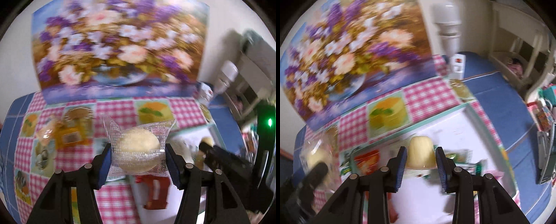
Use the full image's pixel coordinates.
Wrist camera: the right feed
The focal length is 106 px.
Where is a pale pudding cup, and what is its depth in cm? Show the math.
Position in the image: (420, 153)
Endpoints: (421, 135), (421, 170)
Size in the image = 170 - 135 = 35 px
Physical size ≈ 4.0 cm
Distance = focal length * physical size / size in the image = 106 * 4.0 / 35 = 12.1 cm
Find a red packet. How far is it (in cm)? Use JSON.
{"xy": [366, 160], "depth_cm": 18.1}
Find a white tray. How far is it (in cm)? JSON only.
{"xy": [461, 127], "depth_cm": 21.5}
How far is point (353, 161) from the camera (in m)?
0.19
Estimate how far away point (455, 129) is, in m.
0.21
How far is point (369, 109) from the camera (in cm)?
28.8
